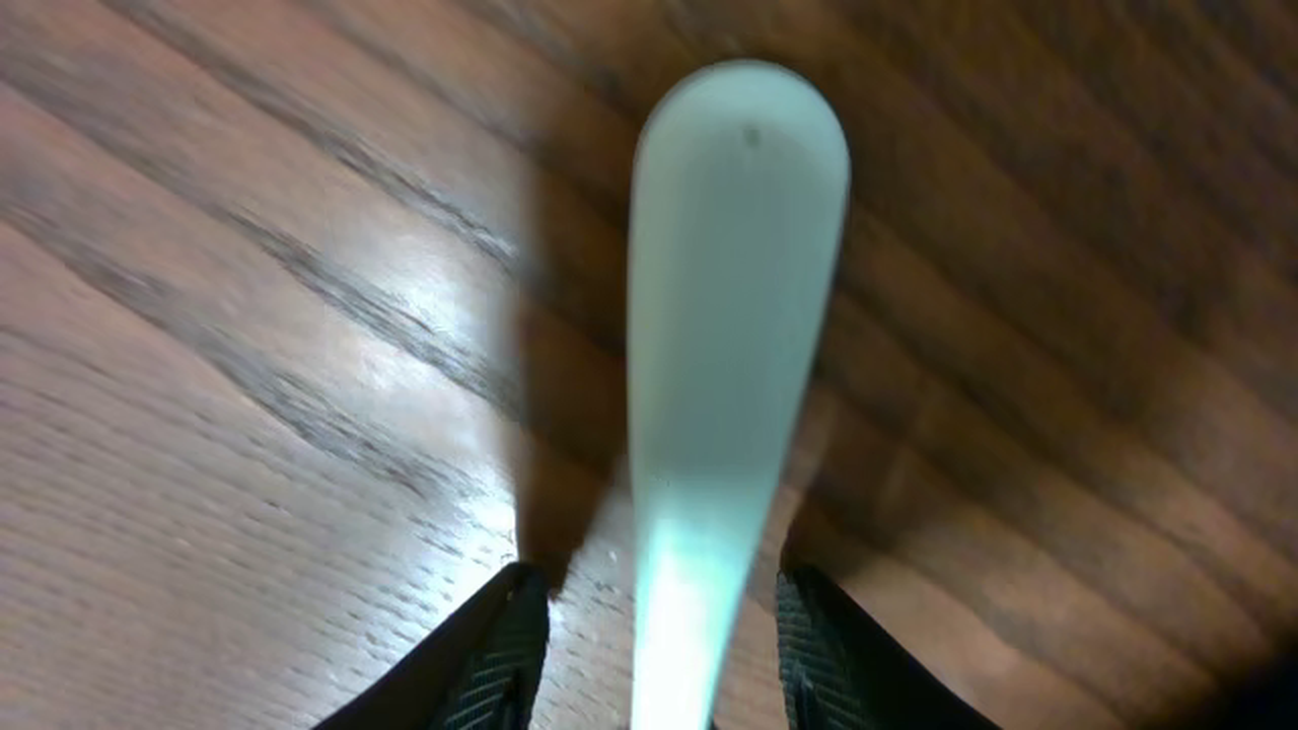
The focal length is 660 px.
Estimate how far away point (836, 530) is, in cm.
9.5
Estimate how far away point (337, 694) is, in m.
0.109
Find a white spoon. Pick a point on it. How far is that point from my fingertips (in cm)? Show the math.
Where the fingertips would meet: pixel (645, 598), depth ≈ 9.5 cm
White spoon: pixel (741, 155), depth ≈ 6.7 cm
Forward = object depth − fingertip depth = 6.7 − 9.5 = -2.8 cm
Right of the fingertips ≈ 1.0 cm
Down from the fingertips ≈ -5.5 cm
Total distance = √(forward² + right² + down²) = √((-2.8)² + 1.0² + (-5.5)²) = 6.3 cm
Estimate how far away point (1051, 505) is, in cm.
9.3
